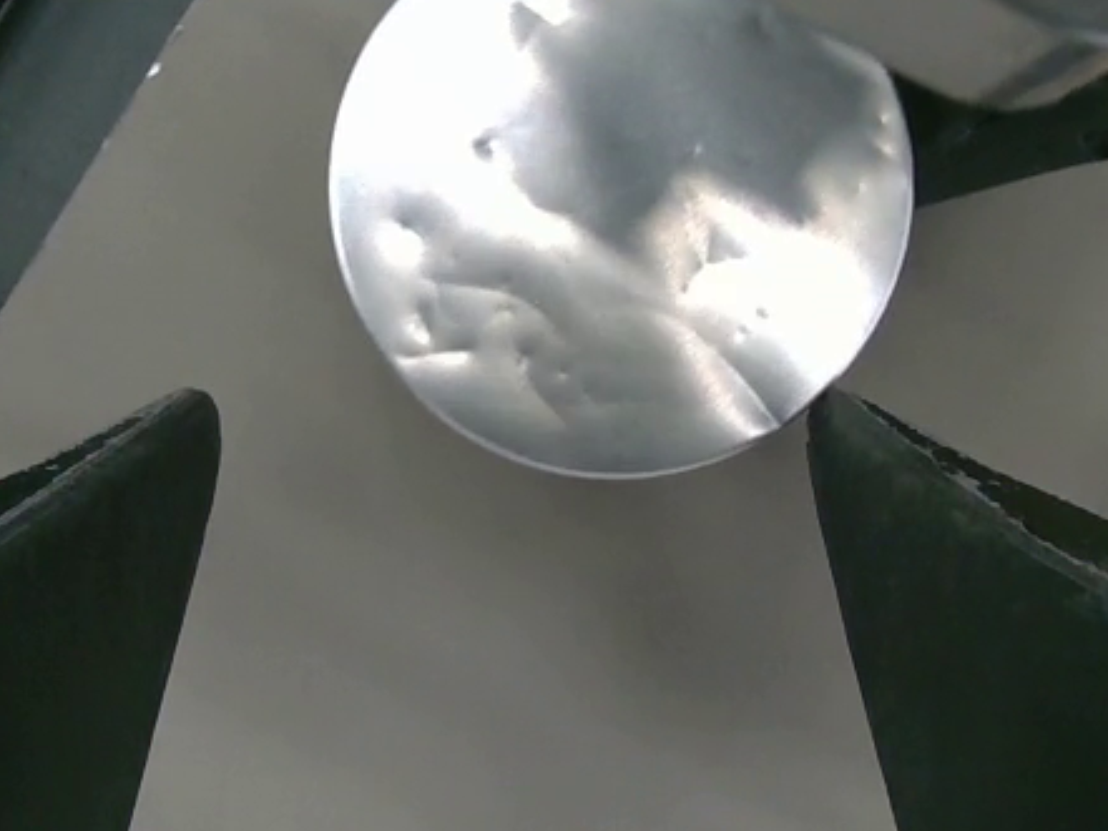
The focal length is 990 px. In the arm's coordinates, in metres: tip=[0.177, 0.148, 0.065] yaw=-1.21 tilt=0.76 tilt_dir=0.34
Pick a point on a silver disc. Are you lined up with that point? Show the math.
Silver disc: pixel (621, 189)
Spot straight below the gripper: (510, 425)
Gap right in the picture ≈ 0.016 m
Gap up in the picture ≈ 0.036 m
Picture right, in the arm's axes = (cos(yaw), sin(yaw)) = (cos(-1.21), sin(-1.21)) = (0.353, -0.936)
Picture up, in the arm's axes = (-sin(yaw), cos(yaw)) = (0.936, 0.353)
Move = gap right · picture right + gap up · picture up = 0.016 · (0.353, -0.936) + 0.036 · (0.936, 0.353) = (0.039, -0.002) m
Goal = tip + move = (0.177, 0.148) + (0.039, -0.002) = (0.216, 0.146) m
Length of the move = √(0.039² + (-0.002)²) = 0.039 m
Lined up (within 0.02 m)? 0.039 ≥ 0.02, so no
